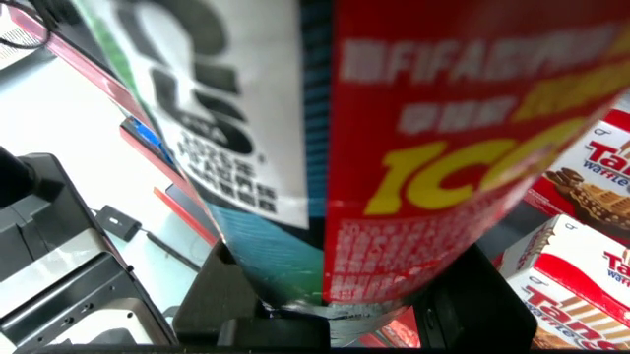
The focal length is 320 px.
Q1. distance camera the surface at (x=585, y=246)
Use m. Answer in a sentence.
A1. It's 0.210 m away.

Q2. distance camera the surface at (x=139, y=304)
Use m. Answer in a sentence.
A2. It's 0.501 m away.

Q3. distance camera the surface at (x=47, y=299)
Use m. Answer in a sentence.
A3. It's 0.491 m away.

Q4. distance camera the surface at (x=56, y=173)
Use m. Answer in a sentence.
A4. It's 0.593 m away.

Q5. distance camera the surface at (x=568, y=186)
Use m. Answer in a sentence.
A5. It's 0.321 m away.

